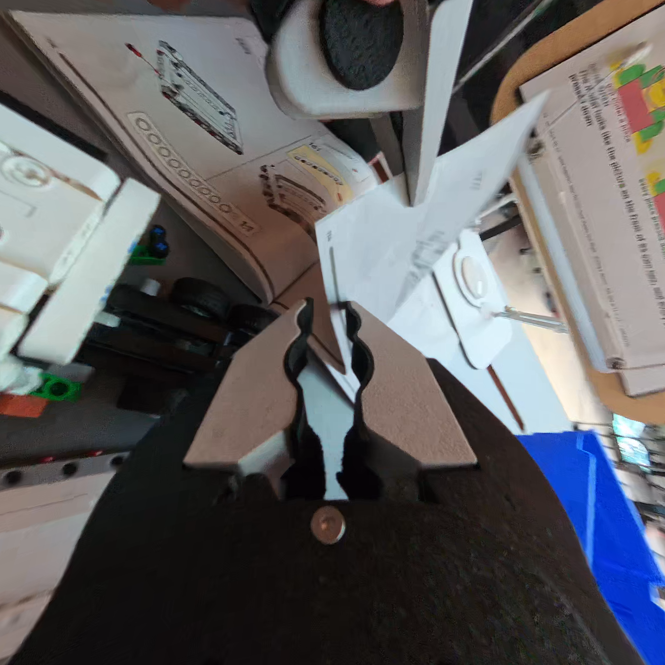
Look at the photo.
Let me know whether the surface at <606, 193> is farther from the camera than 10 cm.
yes
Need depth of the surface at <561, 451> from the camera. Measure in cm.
roughly 25.9 cm
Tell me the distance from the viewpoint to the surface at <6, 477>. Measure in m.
roughly 0.108 m
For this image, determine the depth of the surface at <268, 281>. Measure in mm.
roughly 181 mm
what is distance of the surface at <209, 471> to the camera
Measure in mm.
roughly 62 mm
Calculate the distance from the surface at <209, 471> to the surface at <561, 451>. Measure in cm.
roughly 32.0 cm
